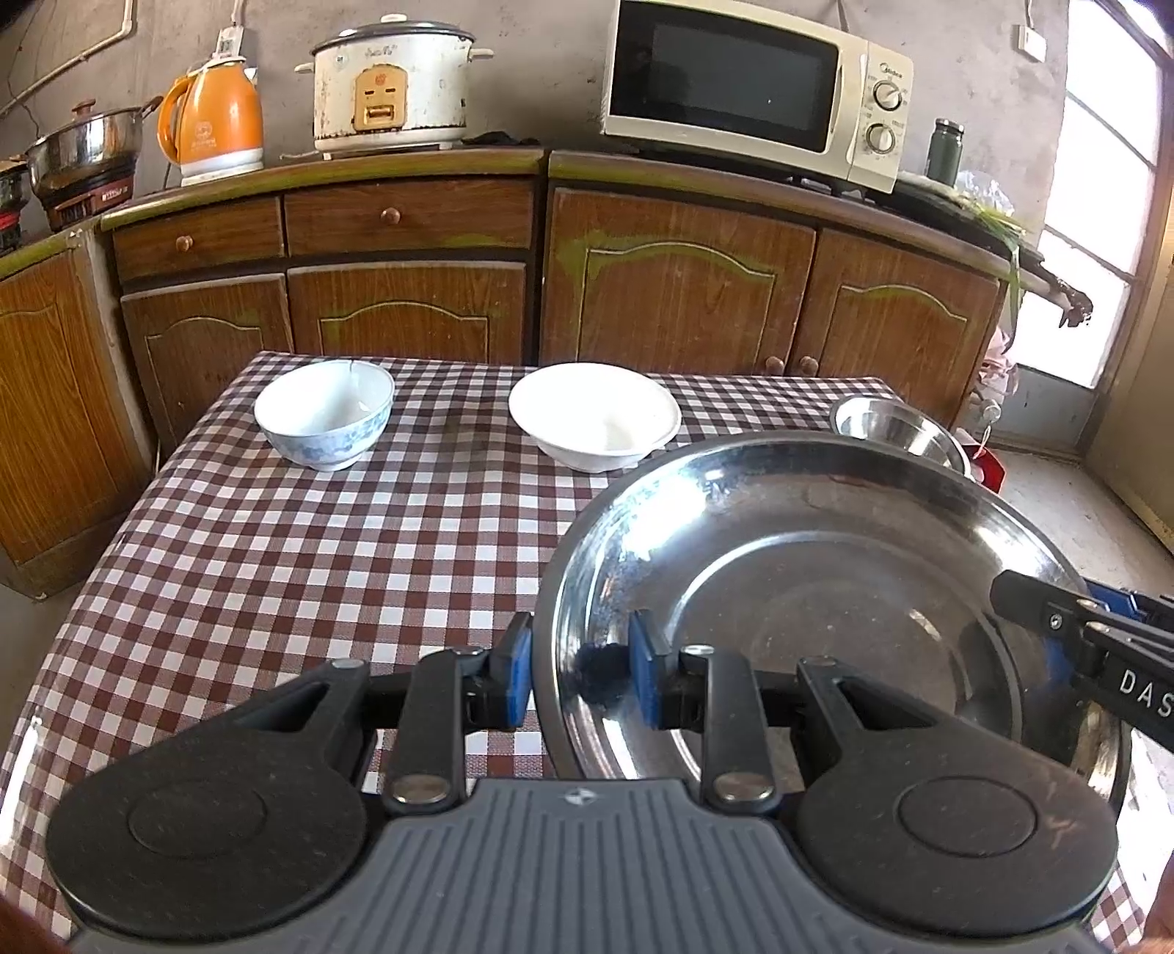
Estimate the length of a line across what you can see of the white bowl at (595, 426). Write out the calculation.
Actual size ≈ 15.1 cm
Edges: (512, 418), (682, 418)
Size in the image = 682 − 512 = 170 px
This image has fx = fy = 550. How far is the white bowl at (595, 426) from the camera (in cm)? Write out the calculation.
Distance from the camera = focal length × actual size / size in the image = 550 × 15.1 / 170 = 48.9 cm
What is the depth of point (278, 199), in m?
0.609
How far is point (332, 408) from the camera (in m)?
0.484
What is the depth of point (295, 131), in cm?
88.7
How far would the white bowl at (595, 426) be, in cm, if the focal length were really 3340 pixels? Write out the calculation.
Distance from the camera = focal length × actual size / size in the image = 3340 × 15.1 / 170 = 296.7 cm
